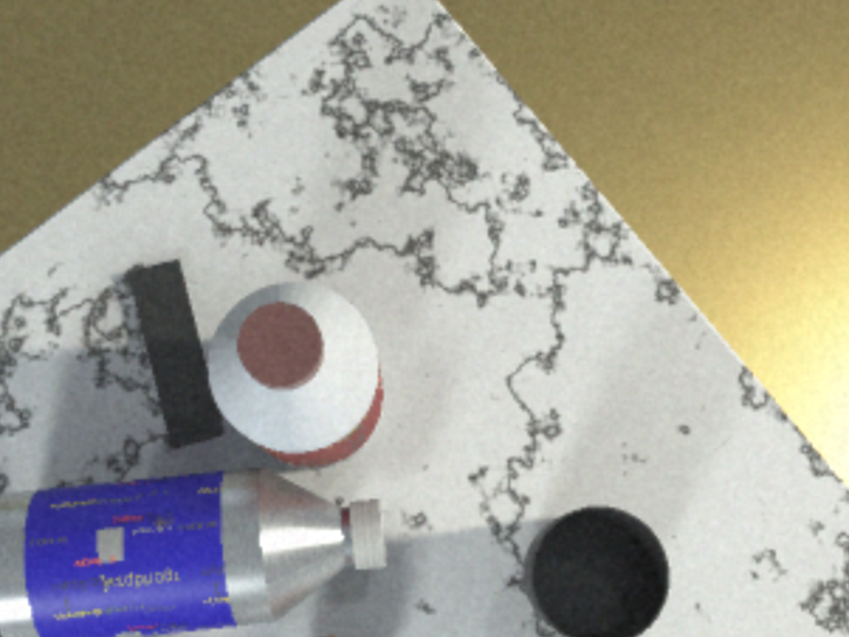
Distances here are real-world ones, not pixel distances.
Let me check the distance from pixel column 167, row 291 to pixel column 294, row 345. 18.3 centimeters
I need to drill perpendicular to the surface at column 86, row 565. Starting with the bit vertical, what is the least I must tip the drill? 3°
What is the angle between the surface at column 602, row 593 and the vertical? 90°
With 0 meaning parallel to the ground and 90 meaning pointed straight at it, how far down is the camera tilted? 80°
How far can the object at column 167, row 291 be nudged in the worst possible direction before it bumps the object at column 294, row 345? 1.2 centimeters
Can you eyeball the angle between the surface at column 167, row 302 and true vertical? 90°
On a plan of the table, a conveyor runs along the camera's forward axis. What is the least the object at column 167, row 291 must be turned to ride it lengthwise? 18°
